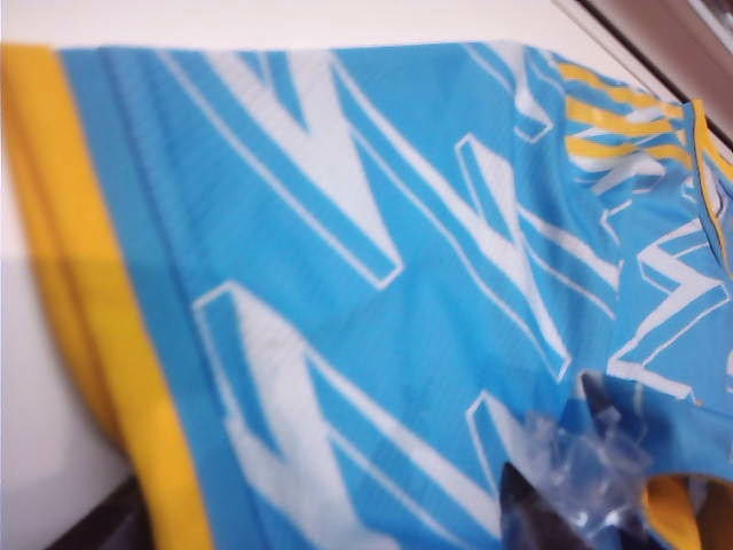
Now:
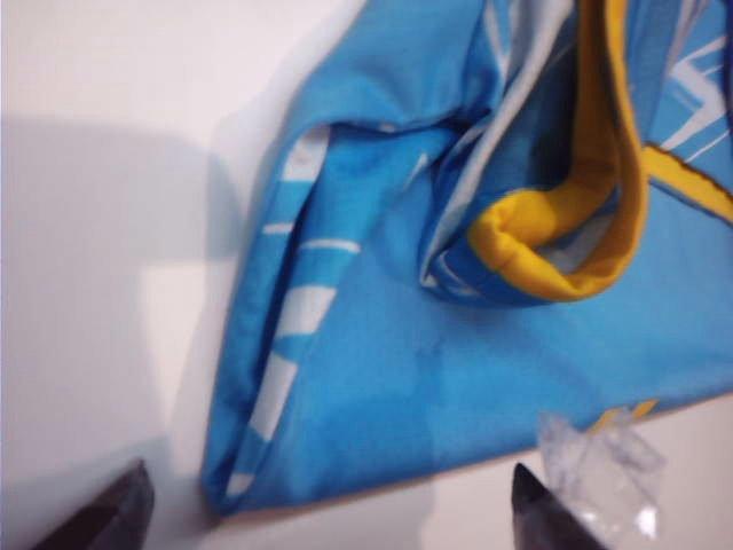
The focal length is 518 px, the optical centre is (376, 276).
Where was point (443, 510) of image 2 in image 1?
out of view
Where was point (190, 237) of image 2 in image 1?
out of view
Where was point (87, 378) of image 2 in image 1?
out of view
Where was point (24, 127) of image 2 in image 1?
out of view
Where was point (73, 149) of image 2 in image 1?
out of view
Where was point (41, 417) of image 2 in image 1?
out of view
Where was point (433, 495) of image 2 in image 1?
out of view
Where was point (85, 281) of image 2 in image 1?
out of view
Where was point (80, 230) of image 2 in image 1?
out of view
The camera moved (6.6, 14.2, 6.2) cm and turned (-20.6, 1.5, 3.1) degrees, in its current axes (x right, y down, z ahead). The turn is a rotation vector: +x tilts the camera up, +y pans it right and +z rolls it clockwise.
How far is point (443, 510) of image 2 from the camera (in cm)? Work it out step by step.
In image 1: out of view, so can't triangulate
Estimated depth ≈ 16.1 cm
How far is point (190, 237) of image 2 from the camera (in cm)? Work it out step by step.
In image 1: out of view, so can't triangulate
Estimated depth ≈ 11.3 cm
